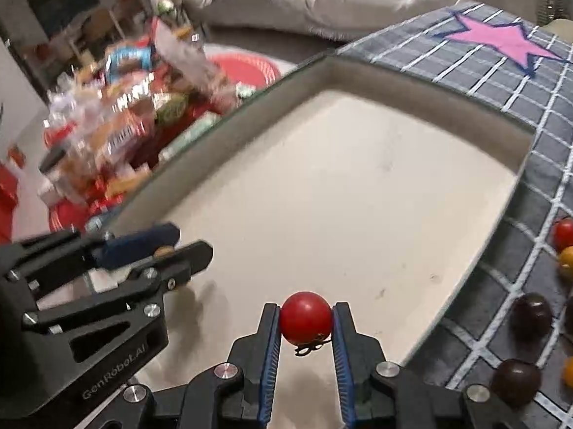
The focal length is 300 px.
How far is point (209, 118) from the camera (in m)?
0.54
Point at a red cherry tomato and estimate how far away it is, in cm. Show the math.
Location: (306, 317)
Opposite edges: (290, 295), (322, 345)
Size in the image = √((322 - 290)² + (345 - 295)²) = 59 px
Actual size ≈ 2.4 cm
Distance = focal length · actual size / size in the image = 300 · 2.4 / 59 = 12.2 cm
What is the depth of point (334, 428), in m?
0.13
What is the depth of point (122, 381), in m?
0.08
